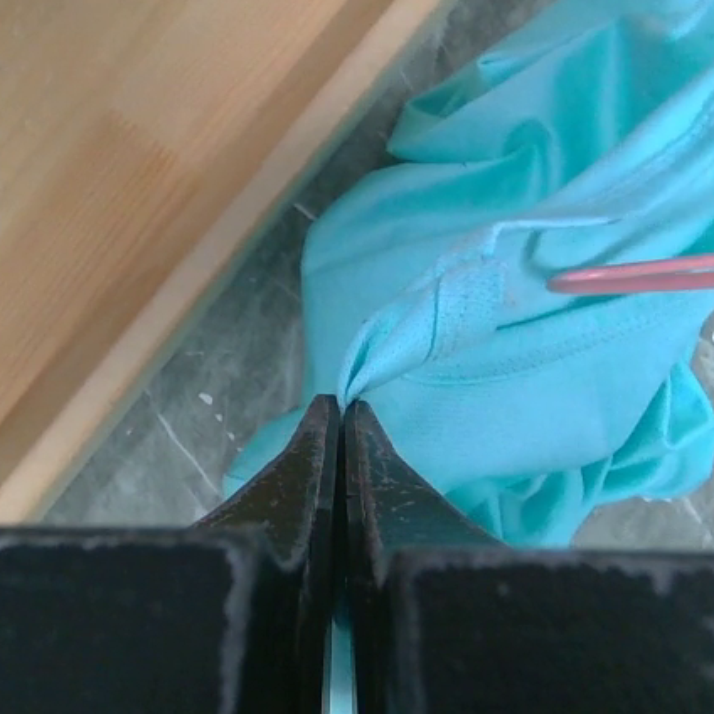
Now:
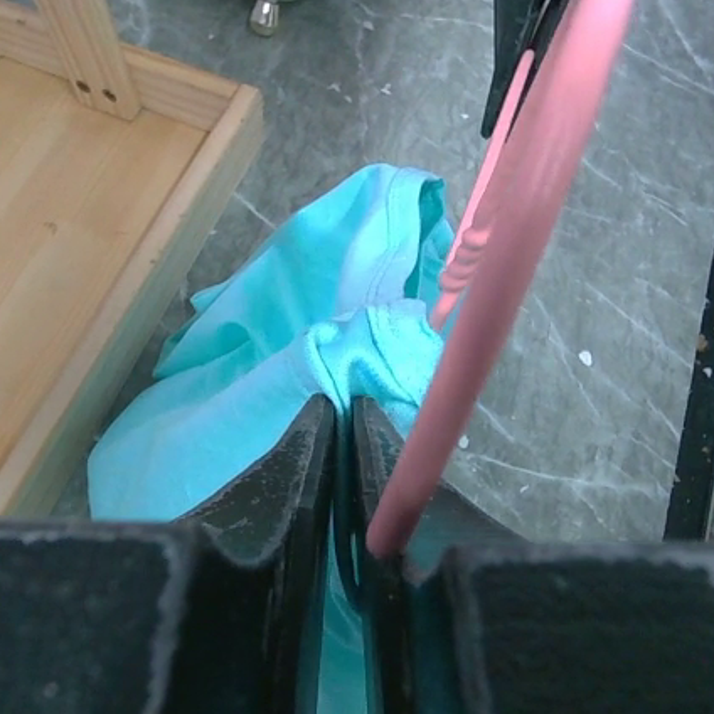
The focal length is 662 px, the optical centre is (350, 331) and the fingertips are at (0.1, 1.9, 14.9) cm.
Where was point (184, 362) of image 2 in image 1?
[441, 152]
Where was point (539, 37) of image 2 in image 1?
out of view
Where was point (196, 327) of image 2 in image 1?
[475, 108]
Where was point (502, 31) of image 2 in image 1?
out of view
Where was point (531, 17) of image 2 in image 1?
out of view
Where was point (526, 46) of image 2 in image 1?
out of view
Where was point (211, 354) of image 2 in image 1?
[484, 154]
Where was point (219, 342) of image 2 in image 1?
[505, 142]
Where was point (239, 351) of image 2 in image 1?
[514, 157]
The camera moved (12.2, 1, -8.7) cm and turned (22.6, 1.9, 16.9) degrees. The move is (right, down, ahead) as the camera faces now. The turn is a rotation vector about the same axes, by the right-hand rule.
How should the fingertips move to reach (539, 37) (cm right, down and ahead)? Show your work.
Match in image 1: out of view, so can't triangulate
Estimated depth ≈ 23.1 cm
Right of the camera = (x - centre x) × depth / focal length = (539 - 350) × 23.1 / 662 = 6.6 cm
Down from the camera = (y - centre y) × depth / focal length = (37 - 331) × 23.1 / 662 = -10.3 cm
Offset = (right, down, depth) - fingertips = (6.6, -10.3, 23.1) - (0.1, 1.9, 14.9) = (6.5, -12.2, 8.2) cm
Is that point where the fingertips would close? no
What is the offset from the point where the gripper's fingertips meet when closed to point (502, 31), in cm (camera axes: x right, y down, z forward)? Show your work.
Match in image 1: out of view, so can't triangulate
Estimated depth ≈ 23.3 cm
Right of the camera = (x - centre x) × depth / focal length = (502 - 350) × 23.3 / 662 = 5.3 cm
Down from the camera = (y - centre y) × depth / focal length = (31 - 331) × 23.3 / 662 = -10.6 cm
Offset = (right, down, depth) - fingertips = (5.3, -10.6, 23.3) - (0.1, 1.9, 14.9) = (5.2, -12.5, 8.4) cm
Is that point where the fingertips would close? no
